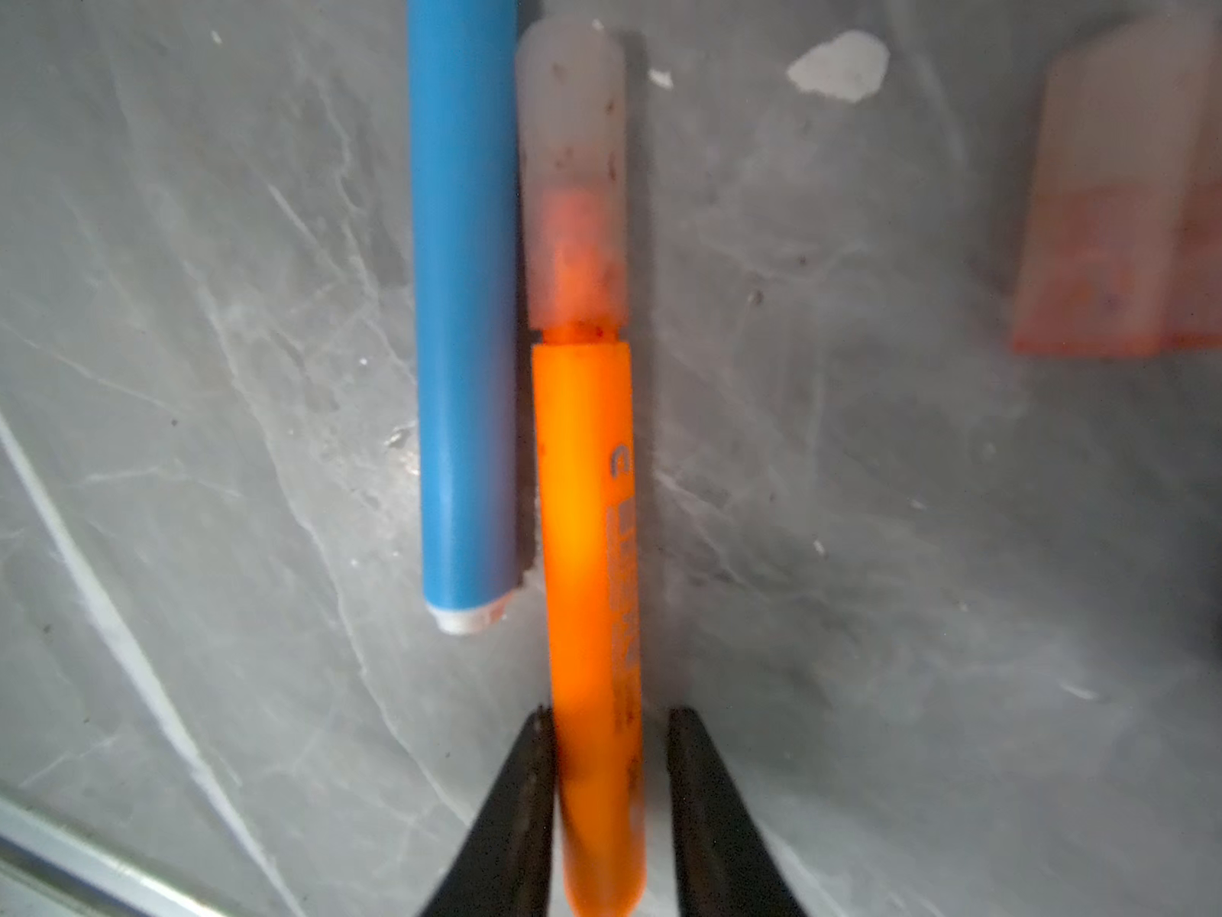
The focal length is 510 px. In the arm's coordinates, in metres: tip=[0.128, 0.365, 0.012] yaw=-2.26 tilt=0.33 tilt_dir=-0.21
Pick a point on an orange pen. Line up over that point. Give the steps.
Orange pen: at (586, 516)
Spot straight below the gripper: (599, 735)
Gap right in the image ≈ 0.000 m
Gap up in the image ≈ 0.044 m
Image right, in the arm's axes = (cos(yaw), sin(yaw)) = (cos(-2.26), sin(-2.26)) = (-0.636, -0.772)
Image up, in the arm's axes = (-sin(yaw), cos(yaw)) = (0.772, -0.636)
Move = gap right · image right + gap up · image up = 0.000 · (-0.636, -0.772) + 0.044 · (0.772, -0.636) = (0.034, -0.028) m
Target = tip + move = (0.128, 0.365) + (0.034, -0.028) = (0.162, 0.337) m
Distance to move = √(0.034² + (-0.028)²) = 0.044 m
Lined up before moving (within 0.02 m)? 0.044 ≥ 0.02, so no
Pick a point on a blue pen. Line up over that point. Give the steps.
Blue pen: at (468, 319)
Spot straight below the gripper: (599, 735)
Gap right in the image ≈ -0.017 m
Gap up in the image ≈ 0.070 m
Image right, in the arm's axes = (cos(yaw), sin(yaw)) = (cos(-2.26), sin(-2.26)) = (-0.636, -0.772)
Image up, in the arm's axes = (-sin(yaw), cos(yaw)) = (0.772, -0.636)
Move = gap right · image right + gap up · image up = -0.017 · (-0.636, -0.772) + 0.070 · (0.772, -0.636) = (0.065, -0.031) m
Target = tip + move = (0.128, 0.365) + (0.065, -0.031) = (0.193, 0.334) m
Distance to move = √(0.065² + (-0.031)²) = 0.072 m
Lined up before moving (within 0.02 m)? 0.072 ≥ 0.02, so no
